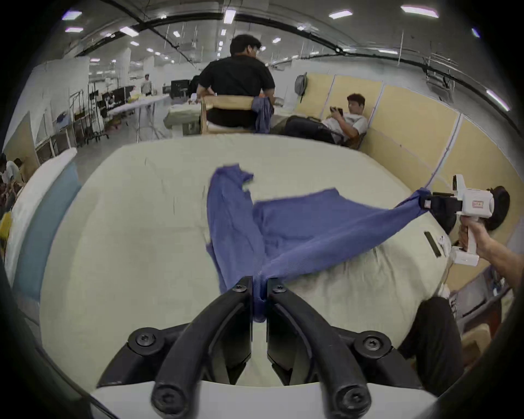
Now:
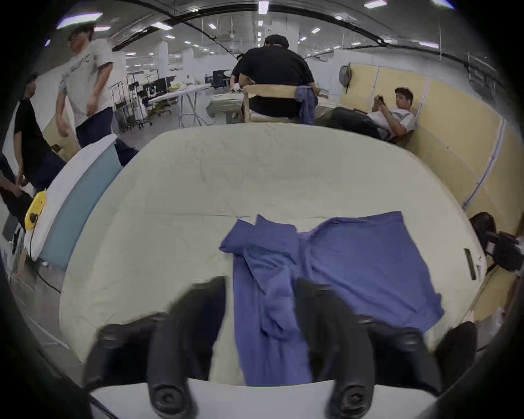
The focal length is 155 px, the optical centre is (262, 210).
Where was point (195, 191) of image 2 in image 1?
[157, 207]
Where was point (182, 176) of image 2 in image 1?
[143, 192]
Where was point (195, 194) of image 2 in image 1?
[157, 209]
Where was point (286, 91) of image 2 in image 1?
[243, 102]
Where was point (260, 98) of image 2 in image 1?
[217, 109]
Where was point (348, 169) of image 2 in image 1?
[304, 174]
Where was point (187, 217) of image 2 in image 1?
[152, 233]
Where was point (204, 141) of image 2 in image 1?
[162, 154]
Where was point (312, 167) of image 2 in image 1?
[269, 175]
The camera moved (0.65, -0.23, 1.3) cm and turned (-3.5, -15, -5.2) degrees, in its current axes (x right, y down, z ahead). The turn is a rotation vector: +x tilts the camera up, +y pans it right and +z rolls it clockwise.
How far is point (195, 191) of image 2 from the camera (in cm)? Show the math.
Match in image 1: (157, 207)
Lens distortion: too large to triangulate
Depth by eye ≈ 40.9 cm
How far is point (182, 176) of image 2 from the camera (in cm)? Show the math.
Match in image 1: (143, 192)
Lens distortion: too large to triangulate
Depth by eye ≈ 45.7 cm
